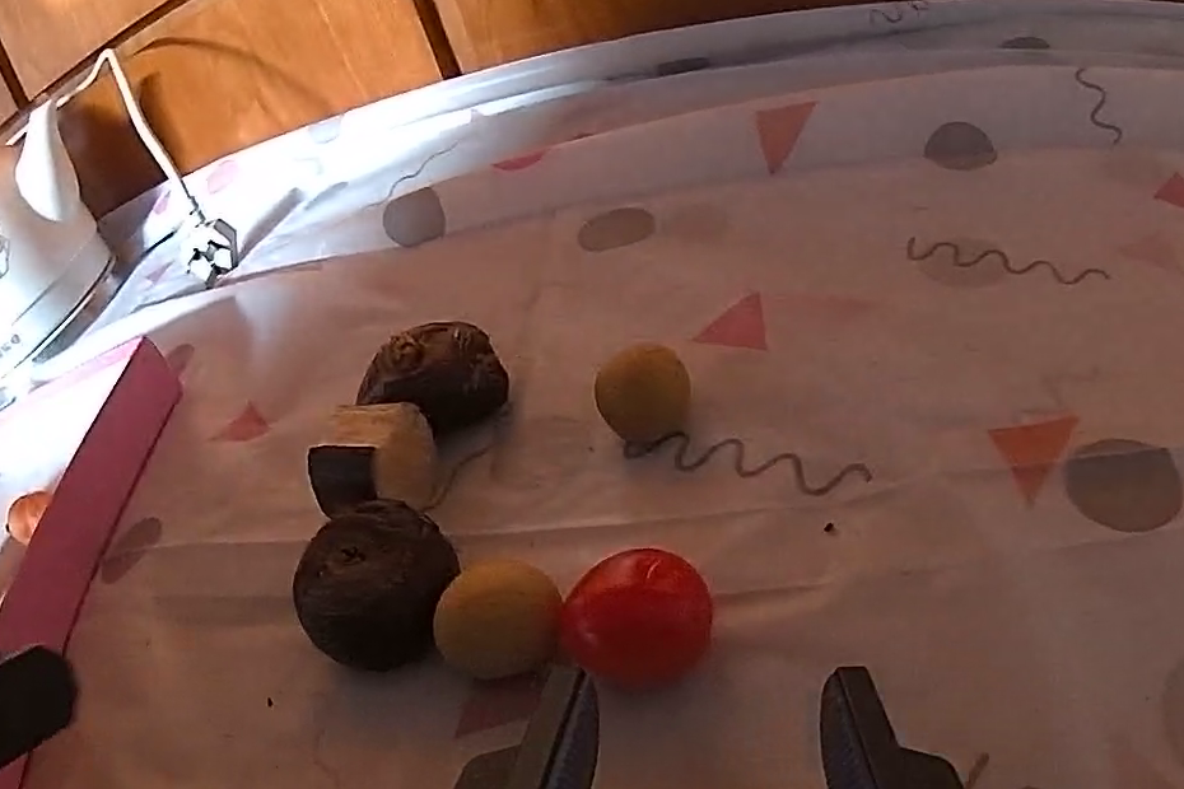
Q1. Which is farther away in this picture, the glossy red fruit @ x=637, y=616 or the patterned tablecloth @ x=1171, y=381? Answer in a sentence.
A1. Of the glossy red fruit @ x=637, y=616 and the patterned tablecloth @ x=1171, y=381, the camera is farther from the patterned tablecloth.

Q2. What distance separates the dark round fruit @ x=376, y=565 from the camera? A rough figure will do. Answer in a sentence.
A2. In camera coordinates, the dark round fruit @ x=376, y=565 has a depth of 170 mm.

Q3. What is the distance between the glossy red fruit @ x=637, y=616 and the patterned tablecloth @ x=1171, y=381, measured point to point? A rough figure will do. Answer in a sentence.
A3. The straight-line distance between the glossy red fruit @ x=637, y=616 and the patterned tablecloth @ x=1171, y=381 is 157 mm.

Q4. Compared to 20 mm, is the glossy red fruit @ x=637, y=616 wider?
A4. yes

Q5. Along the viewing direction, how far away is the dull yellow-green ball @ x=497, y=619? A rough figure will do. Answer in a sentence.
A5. In camera coordinates, the dull yellow-green ball @ x=497, y=619 has a depth of 159 mm.

